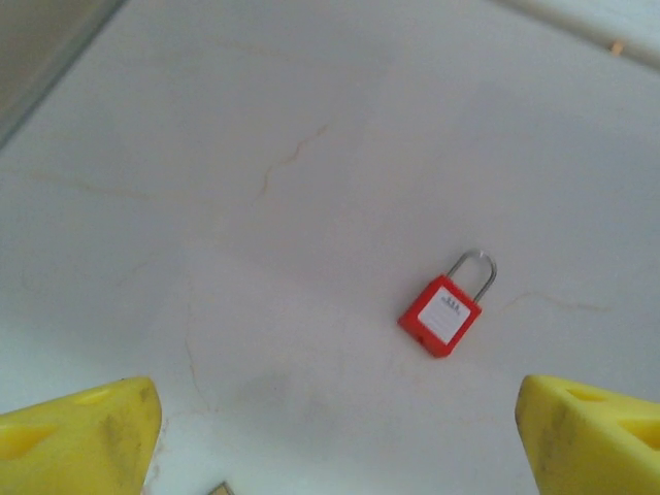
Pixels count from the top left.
What's the camera depth reading for the padlock seen at (x=446, y=311), in cm? No need to be exact. -> 28 cm
Please tell me the depth of point (x=343, y=304) as seen from the camera. (Unit: cm) No need to be exact. -> 29 cm
Estimate depth: point (x=2, y=380). (Unit: cm) No need to be exact. -> 24 cm
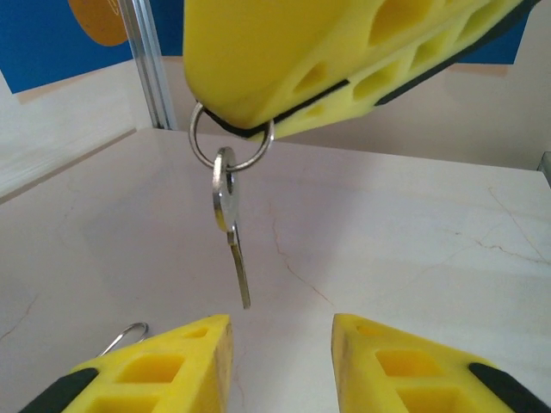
What's the camera depth reading for the pale table seen at (x=413, y=232), in cm? No need to be exact. -> 37 cm
Please tell me the depth of point (x=143, y=348) as seen from the camera. (Unit: cm) No need to be exact. -> 7 cm
Estimate depth: point (x=260, y=214). (Unit: cm) No need to be exact. -> 42 cm
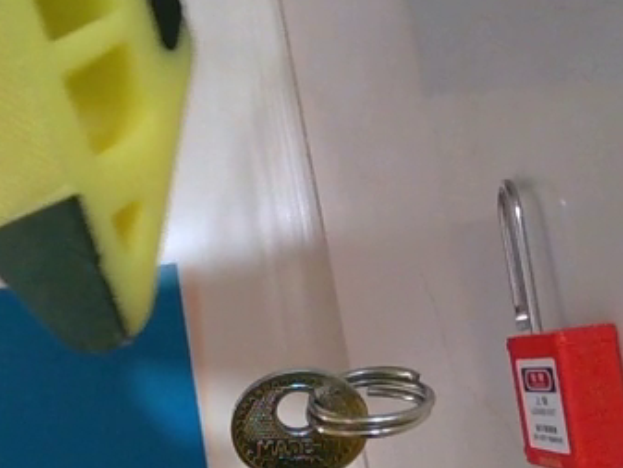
What's the camera depth reading for the white label seen at (x=548, y=406), in cm? No need to be exact. -> 23 cm
Please tell me the depth of the key seen at (x=294, y=424) as seen from the camera. (Unit: cm) No need to be exact. -> 9 cm
Estimate depth: point (x=516, y=86). (Unit: cm) No need to be exact. -> 27 cm
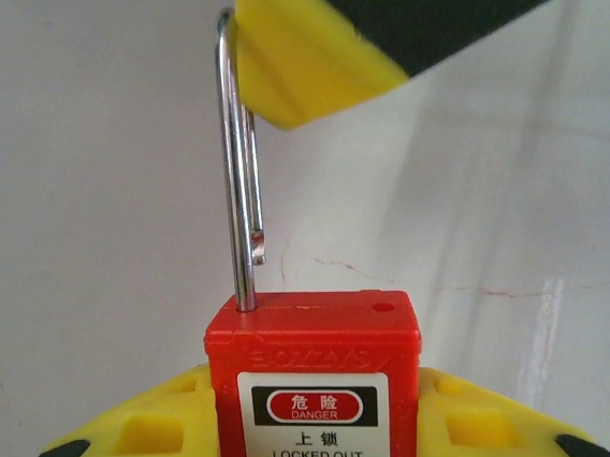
What's the camera depth reading for point (x=456, y=138), in cm? No need to be exact. -> 23 cm
Please tell me the depth of point (x=5, y=4) as seen from the camera. (Unit: cm) No need to be exact. -> 28 cm
Estimate depth: point (x=514, y=118). (Unit: cm) No need to be exact. -> 23 cm
